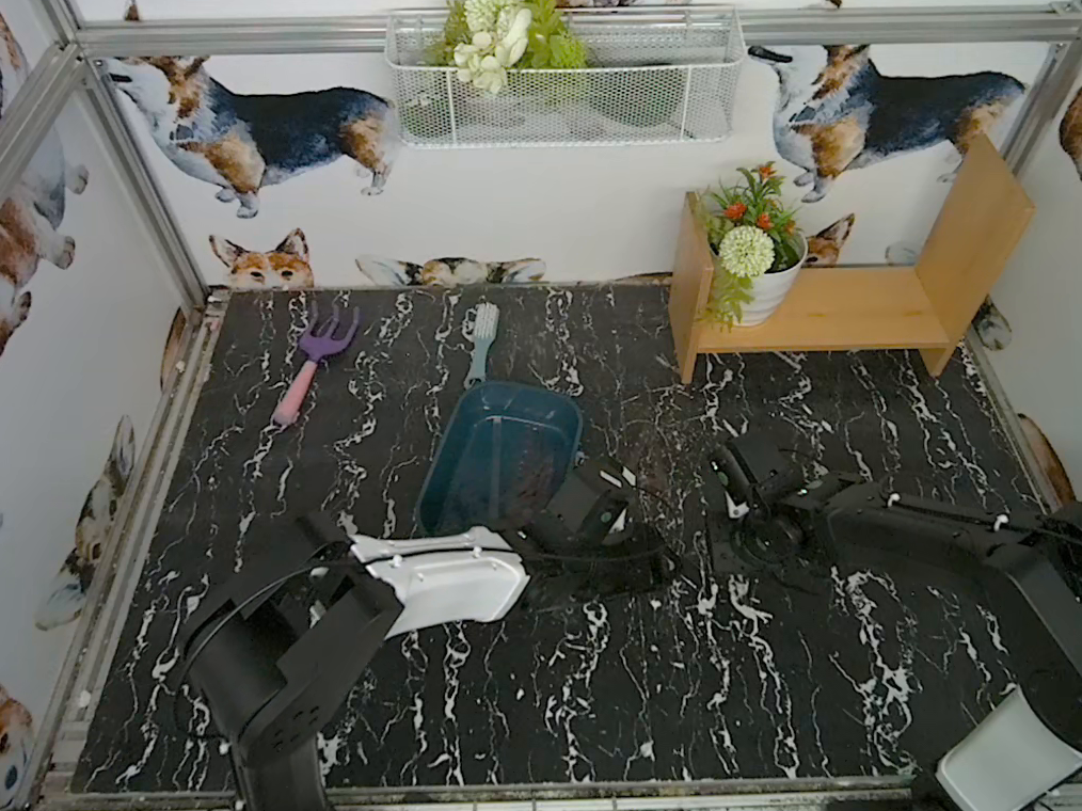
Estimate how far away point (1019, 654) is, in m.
0.496
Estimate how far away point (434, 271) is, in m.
1.262
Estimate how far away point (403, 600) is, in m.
0.515
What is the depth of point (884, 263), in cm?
127.0
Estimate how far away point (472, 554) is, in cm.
61.6
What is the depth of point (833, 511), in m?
0.657
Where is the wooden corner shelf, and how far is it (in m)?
(926, 307), 1.121 m
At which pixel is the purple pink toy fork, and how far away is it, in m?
(321, 342), 1.177 m
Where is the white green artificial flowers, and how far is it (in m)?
(495, 25), 0.813 m
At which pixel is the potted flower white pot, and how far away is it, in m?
(757, 242), 0.954 m
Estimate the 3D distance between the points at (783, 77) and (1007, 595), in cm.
73.9
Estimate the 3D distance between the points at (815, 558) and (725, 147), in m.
0.489
